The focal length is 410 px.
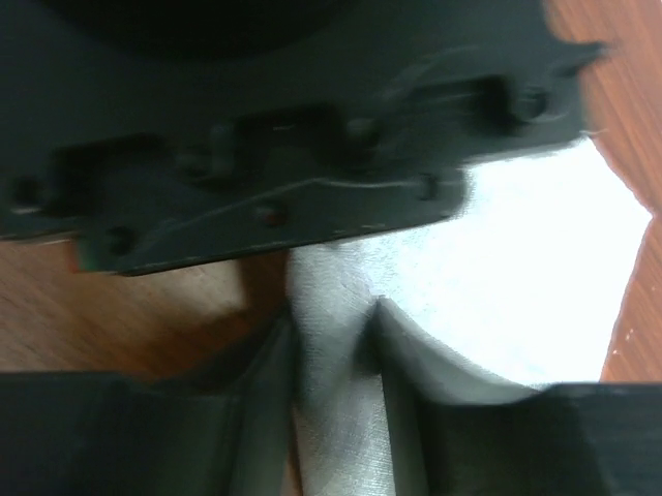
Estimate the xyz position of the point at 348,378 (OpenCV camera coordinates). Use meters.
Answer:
(0.003, 0.050, 0.163)

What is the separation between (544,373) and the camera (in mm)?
220

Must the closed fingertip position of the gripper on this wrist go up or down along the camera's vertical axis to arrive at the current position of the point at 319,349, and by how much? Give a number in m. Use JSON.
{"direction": "down", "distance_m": 0.019}

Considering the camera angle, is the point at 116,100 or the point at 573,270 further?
the point at 573,270

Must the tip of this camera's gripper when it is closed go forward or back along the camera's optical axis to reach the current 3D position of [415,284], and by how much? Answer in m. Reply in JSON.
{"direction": "forward", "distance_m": 0.032}

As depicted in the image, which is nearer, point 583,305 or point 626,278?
point 583,305

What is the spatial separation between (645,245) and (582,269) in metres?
0.10

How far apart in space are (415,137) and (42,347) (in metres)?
0.12

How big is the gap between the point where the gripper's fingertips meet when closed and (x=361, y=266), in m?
0.03

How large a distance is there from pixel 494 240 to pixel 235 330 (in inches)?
5.42

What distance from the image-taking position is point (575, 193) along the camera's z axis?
0.25 meters

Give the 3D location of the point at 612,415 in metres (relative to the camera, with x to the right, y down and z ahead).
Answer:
(0.022, 0.013, 0.032)

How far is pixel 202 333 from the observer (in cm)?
13.6

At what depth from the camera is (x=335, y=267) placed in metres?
0.16

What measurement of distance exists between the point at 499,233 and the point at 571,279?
6.7 centimetres

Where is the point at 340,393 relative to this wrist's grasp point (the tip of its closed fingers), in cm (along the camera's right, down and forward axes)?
(0.2, 3.7, 1.2)

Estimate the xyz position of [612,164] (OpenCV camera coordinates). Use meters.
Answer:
(0.190, -0.062, 0.279)

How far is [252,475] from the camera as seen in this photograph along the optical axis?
6.5cm

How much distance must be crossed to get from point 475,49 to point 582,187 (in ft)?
0.78

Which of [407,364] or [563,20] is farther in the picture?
[563,20]

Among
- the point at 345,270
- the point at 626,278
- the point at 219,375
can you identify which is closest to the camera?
the point at 219,375

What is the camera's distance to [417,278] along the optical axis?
182 mm

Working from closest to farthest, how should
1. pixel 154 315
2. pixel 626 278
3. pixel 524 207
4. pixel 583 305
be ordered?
1. pixel 154 315
2. pixel 524 207
3. pixel 583 305
4. pixel 626 278

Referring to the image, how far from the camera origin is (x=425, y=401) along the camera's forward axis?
4.3 centimetres

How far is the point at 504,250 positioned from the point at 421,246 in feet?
0.18

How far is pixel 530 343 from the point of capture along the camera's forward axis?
0.22 metres

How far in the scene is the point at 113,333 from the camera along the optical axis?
0.12 metres
